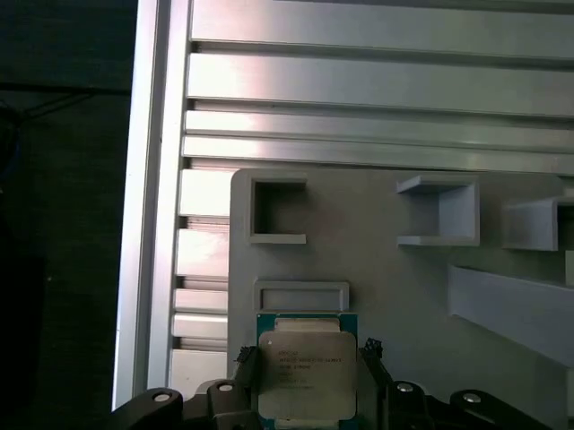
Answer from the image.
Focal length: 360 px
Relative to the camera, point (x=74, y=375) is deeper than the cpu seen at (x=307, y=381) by 902 mm.
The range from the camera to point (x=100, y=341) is 1053 mm.
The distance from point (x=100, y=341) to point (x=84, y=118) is 682 mm.
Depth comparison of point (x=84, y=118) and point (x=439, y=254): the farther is point (x=84, y=118).
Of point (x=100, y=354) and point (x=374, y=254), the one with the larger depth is point (x=100, y=354).
